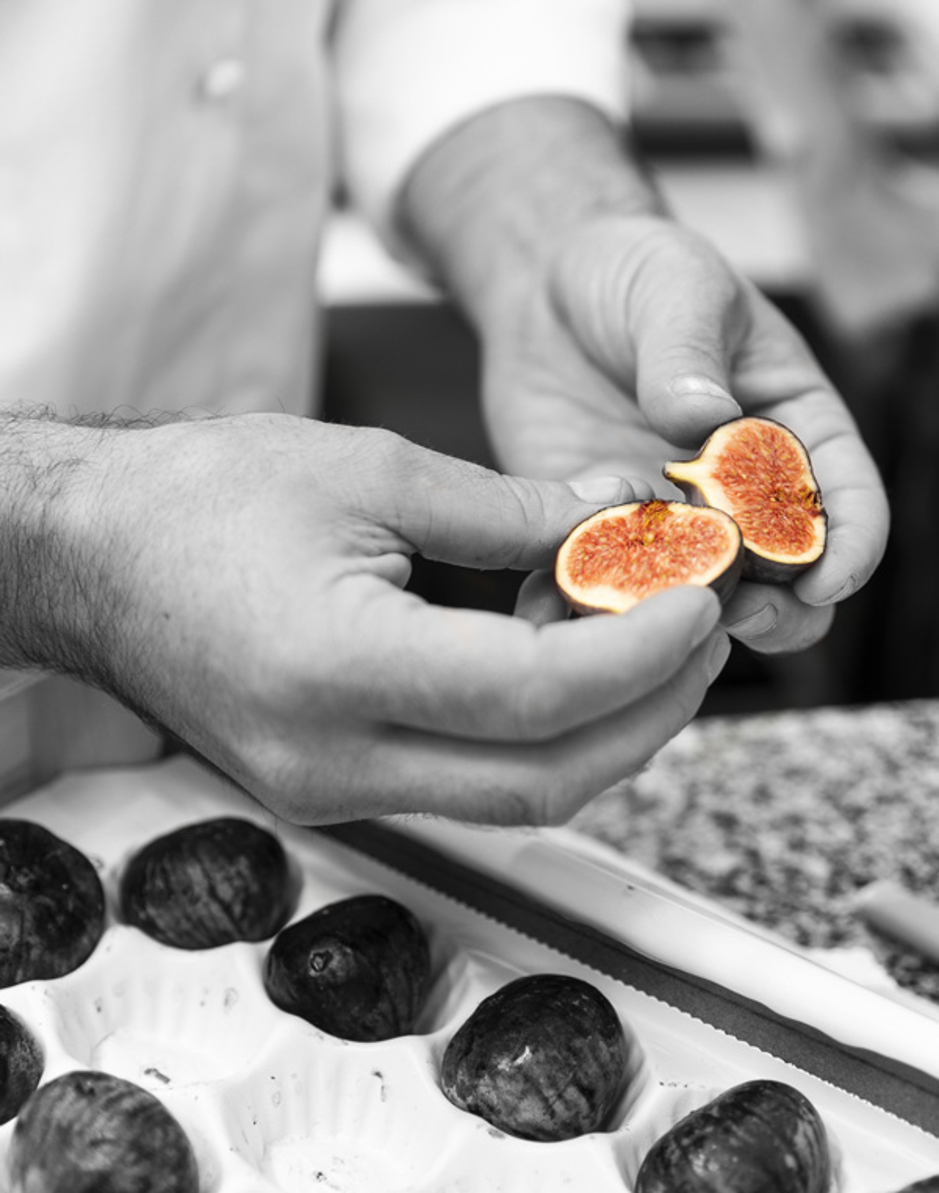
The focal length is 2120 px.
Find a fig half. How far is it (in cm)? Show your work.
Pixel: (647, 555)
Opposite edges: (554, 570), (741, 537)
Apparent size = sqrt((741 - 554)**2 + (570 - 537)**2) = 190 px
True size ~ 4.6 cm
Depth = focal length * true size / apparent size = 2120 * 4.6 / 190 = 51.3 cm
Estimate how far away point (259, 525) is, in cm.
45.7
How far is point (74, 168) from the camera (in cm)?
61.3
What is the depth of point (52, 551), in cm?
48.5
